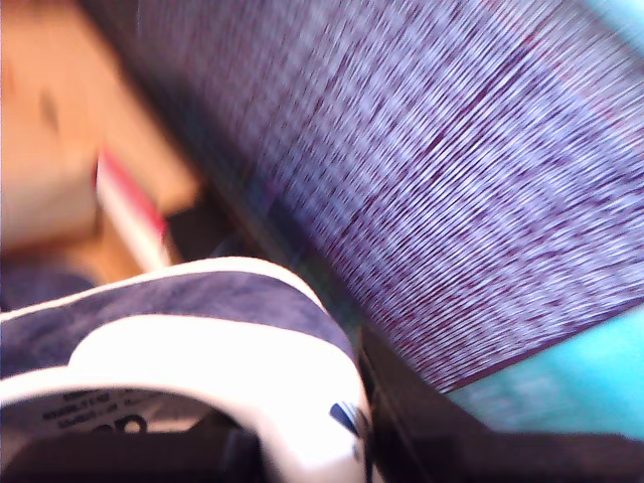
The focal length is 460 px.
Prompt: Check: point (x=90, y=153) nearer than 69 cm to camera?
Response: Yes.

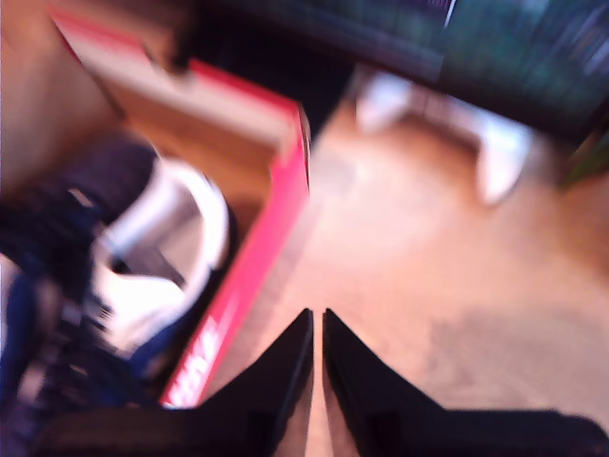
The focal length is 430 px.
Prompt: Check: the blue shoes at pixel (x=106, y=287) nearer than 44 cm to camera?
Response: Yes.

